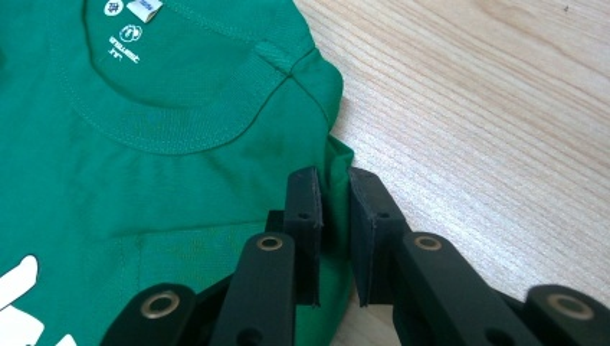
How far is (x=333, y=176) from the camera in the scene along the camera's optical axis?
94mm

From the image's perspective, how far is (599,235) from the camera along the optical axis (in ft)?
0.32

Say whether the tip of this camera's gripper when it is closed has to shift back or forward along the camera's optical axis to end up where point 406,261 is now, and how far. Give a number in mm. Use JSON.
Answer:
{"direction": "back", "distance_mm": 48}

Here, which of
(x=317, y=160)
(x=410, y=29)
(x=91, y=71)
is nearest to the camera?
(x=317, y=160)

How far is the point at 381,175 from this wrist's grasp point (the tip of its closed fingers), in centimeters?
2.0

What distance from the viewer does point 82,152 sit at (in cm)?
13.6

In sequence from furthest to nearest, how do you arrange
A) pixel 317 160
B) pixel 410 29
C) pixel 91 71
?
pixel 91 71 > pixel 410 29 > pixel 317 160

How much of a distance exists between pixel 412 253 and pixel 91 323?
0.353 feet

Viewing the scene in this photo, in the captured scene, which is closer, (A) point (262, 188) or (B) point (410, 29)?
(A) point (262, 188)

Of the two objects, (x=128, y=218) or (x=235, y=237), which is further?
(x=128, y=218)

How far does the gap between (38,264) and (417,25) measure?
7.18 inches

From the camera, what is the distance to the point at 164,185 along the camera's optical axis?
0.12 m

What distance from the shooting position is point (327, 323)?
8.7 cm

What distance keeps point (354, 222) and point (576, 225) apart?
0.07m

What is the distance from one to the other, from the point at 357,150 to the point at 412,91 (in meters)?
0.03

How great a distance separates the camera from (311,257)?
0.07 meters

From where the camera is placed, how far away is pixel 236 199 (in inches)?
3.99

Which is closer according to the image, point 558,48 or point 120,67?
point 558,48

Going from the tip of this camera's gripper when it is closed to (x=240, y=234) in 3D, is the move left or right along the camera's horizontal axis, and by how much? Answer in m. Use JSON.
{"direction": "left", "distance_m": 0.029}

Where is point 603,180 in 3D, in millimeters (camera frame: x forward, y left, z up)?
(99, -95, -3)

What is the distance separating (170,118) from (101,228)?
2.08 inches

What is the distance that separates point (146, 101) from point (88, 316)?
0.276ft

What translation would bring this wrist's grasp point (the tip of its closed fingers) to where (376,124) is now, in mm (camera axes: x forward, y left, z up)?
(4, -18, 24)

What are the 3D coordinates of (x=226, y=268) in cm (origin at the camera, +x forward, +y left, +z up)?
(9.6, 2.4, -2.9)

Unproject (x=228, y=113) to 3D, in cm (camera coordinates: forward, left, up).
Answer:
(12.3, 3.0, 2.3)

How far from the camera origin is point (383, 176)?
11.3 cm

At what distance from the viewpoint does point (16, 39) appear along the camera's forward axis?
0.16 meters
